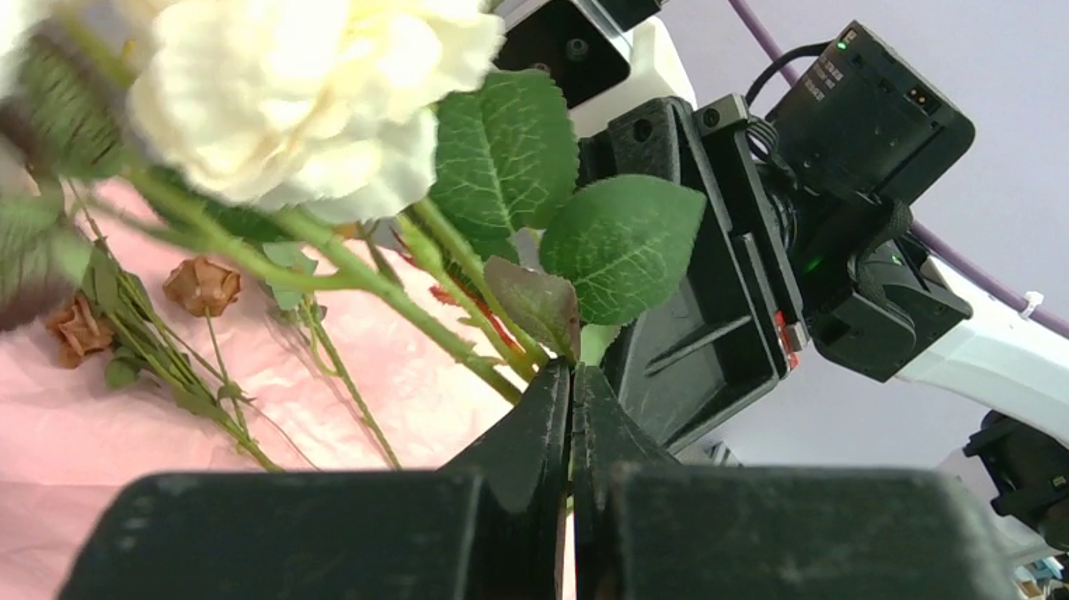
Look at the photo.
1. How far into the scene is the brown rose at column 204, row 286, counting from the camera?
43.1 cm.
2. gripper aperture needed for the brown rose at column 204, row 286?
4.2 cm.
